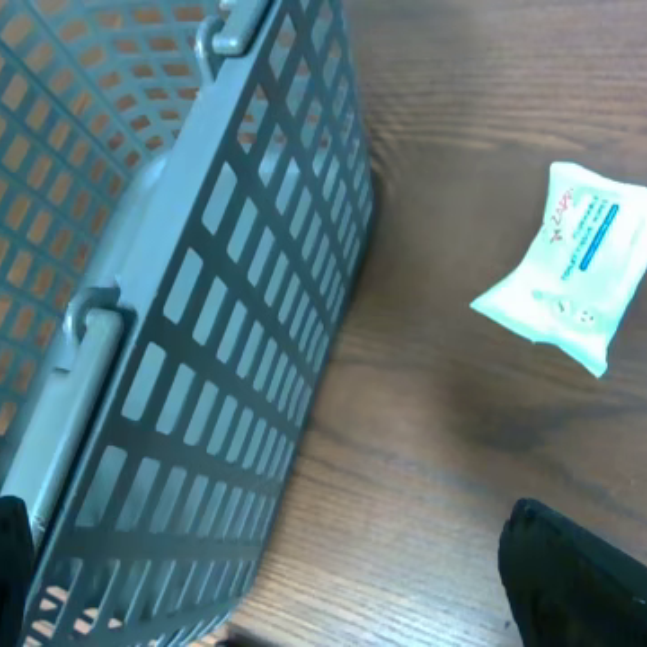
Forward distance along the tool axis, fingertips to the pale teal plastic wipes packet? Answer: 26.3cm
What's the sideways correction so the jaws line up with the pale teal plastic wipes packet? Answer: 18.6cm right
